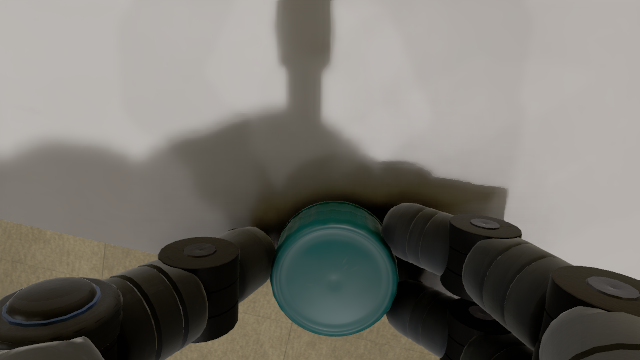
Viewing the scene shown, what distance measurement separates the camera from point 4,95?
0.16m

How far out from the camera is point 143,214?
0.17 m

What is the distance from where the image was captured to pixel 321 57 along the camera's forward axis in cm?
14.8

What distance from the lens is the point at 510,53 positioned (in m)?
0.14

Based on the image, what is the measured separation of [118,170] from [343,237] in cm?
9.6

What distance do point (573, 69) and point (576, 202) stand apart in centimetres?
5.1

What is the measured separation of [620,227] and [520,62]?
79mm

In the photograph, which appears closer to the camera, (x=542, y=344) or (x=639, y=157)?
(x=542, y=344)

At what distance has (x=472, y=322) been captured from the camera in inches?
4.91

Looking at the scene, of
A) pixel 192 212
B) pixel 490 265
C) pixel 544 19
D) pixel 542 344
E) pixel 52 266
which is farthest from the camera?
pixel 52 266

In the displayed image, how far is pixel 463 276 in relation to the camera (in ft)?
0.38

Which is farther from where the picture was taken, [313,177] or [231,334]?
[231,334]

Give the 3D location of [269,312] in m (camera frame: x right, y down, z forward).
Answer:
(-0.129, 0.340, 1.020)

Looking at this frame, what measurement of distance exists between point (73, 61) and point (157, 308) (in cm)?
10.8

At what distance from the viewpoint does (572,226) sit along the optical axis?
6.29 inches

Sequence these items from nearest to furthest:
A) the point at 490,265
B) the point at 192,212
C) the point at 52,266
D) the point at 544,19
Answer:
the point at 490,265, the point at 544,19, the point at 192,212, the point at 52,266

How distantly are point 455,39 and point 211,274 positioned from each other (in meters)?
0.12

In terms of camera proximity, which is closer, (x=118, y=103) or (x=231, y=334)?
(x=118, y=103)

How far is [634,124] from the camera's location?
0.490 feet

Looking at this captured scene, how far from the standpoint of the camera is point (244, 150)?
15.8cm

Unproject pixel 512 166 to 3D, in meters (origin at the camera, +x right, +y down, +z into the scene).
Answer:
(0.075, -0.005, 0.155)

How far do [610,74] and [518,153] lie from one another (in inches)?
1.64

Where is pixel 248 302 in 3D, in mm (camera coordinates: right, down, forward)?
(-183, 313, 1016)
